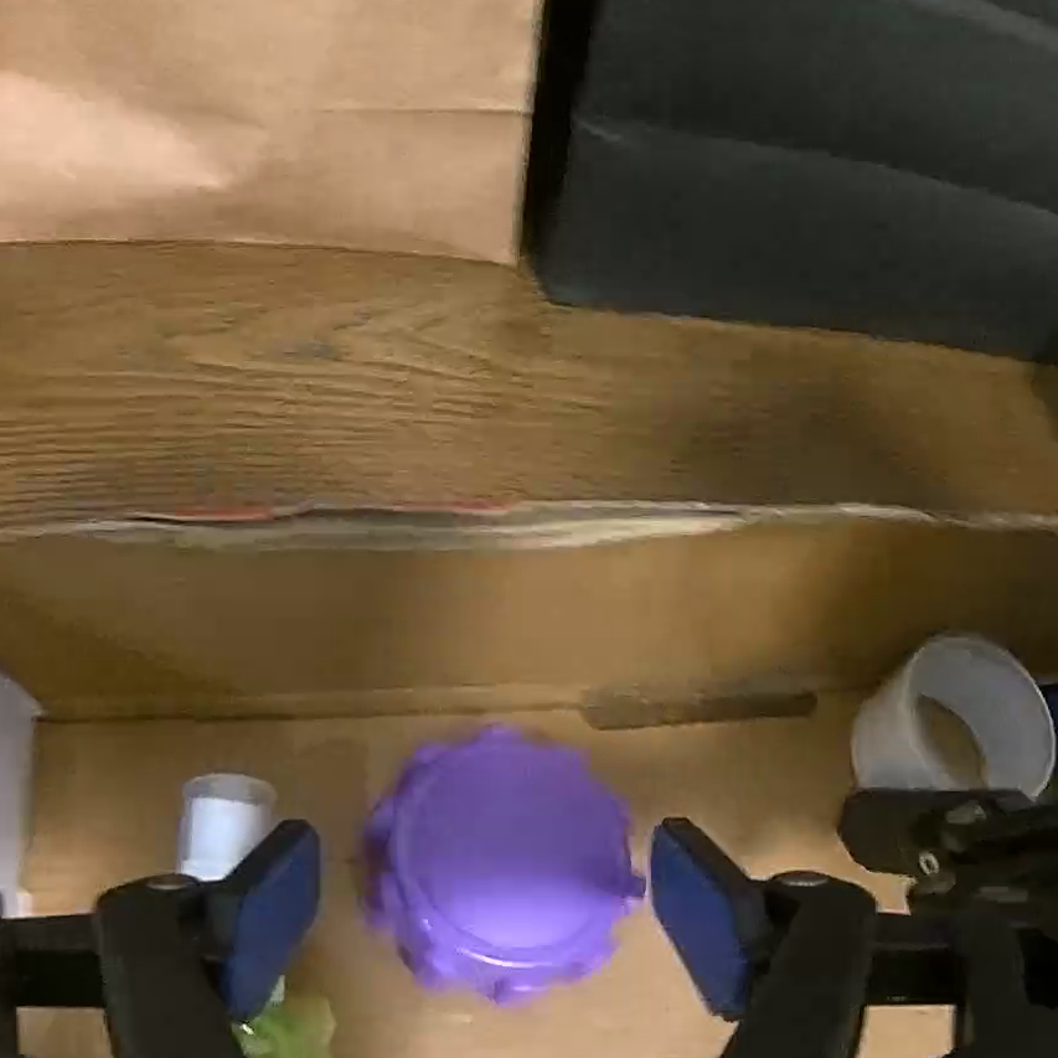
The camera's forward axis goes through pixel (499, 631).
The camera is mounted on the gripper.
What is the 3D position of the purple plastic gear-edged round lid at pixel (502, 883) relative to the camera, given as x, y, z in metres with axes x right, y down, z forward?
=> (0.003, 0.050, 0.165)
